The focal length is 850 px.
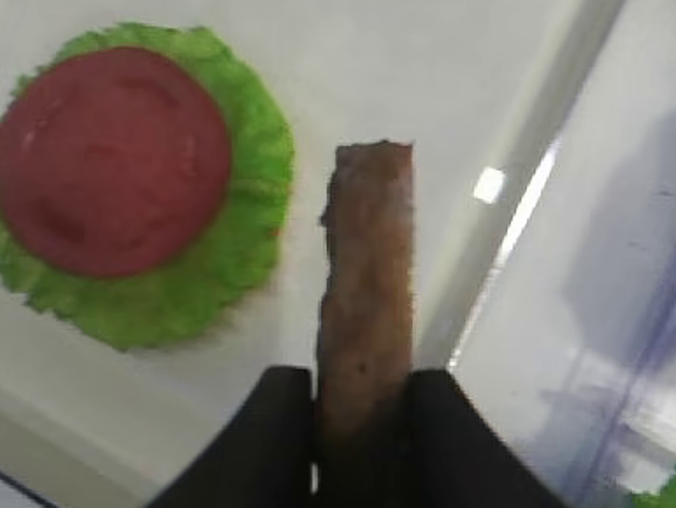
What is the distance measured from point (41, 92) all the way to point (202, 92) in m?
0.058

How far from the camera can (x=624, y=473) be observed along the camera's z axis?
0.282 metres

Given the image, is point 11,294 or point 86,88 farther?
point 11,294

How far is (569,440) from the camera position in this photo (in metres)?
0.287

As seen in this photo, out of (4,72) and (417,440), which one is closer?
(417,440)

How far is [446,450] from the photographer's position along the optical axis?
92 millimetres

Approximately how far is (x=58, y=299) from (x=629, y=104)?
8.23 inches

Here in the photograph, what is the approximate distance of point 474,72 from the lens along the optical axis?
11.89 inches

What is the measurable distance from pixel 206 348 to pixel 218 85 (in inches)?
3.74

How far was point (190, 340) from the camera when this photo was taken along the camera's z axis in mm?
317

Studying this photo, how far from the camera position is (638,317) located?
0.937 ft

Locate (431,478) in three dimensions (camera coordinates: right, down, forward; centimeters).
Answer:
(1.0, 2.4, 9.2)

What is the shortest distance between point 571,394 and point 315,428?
0.191 meters

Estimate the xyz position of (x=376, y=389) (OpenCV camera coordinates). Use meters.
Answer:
(0.005, 0.018, 0.116)

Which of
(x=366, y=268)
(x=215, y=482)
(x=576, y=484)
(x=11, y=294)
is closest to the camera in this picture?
(x=215, y=482)

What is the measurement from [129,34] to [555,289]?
17.6 centimetres

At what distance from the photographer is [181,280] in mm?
297

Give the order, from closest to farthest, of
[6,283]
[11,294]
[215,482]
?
[215,482], [6,283], [11,294]

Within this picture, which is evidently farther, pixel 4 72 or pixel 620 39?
pixel 4 72

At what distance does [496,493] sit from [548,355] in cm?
21.6

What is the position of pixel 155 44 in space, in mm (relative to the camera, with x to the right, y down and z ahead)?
(-65, -75, 309)

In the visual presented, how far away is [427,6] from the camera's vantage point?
308mm

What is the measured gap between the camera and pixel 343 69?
0.313 meters
